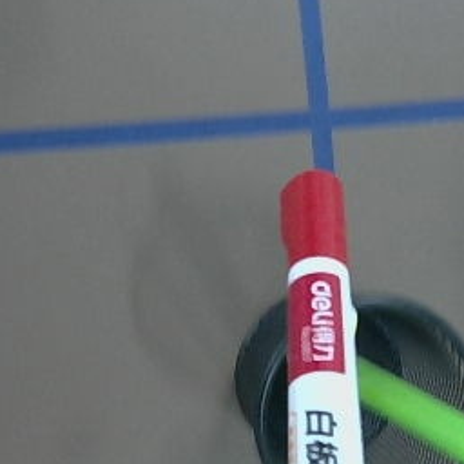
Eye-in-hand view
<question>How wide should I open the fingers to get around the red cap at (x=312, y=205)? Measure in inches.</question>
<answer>roughly 0.6 inches</answer>
